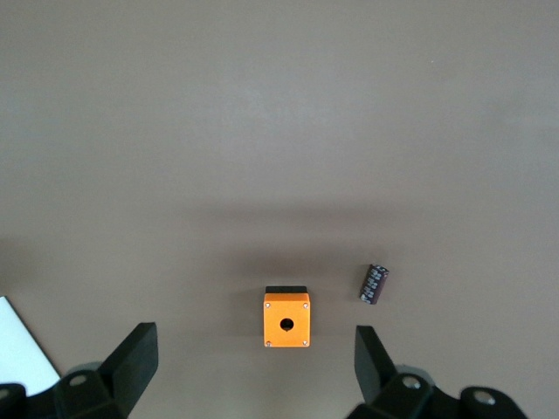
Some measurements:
Q1. Estimate the camera's range to the point at (430, 82). [cm]
A1. About 52.5 centimeters.

Q2. Quick sanity check: the point at (431, 122) more than 37 centimeters out from the camera? (Y/N)
A2. Y.

Q3. the depth at the point at (141, 200) in cm?
A3. About 55.7 centimeters.

Q4. Work out how far the point at (312, 302) is from the camera's viewpoint. [cm]
A4. About 59.1 centimeters.

Q5. In three-dimensional space, how far apart are the point at (141, 200) and the point at (500, 252) in cm?
A5. About 61.4 centimeters.

Q6. Camera-to-point at (500, 252) range in cm?
A6. About 57.5 centimeters.

Q7. Find the depth of the point at (48, 34). [cm]
A7. About 51.1 centimeters.

Q8. At what distance from the camera does the point at (209, 114) appear in cm?
A8. About 53.3 centimeters.

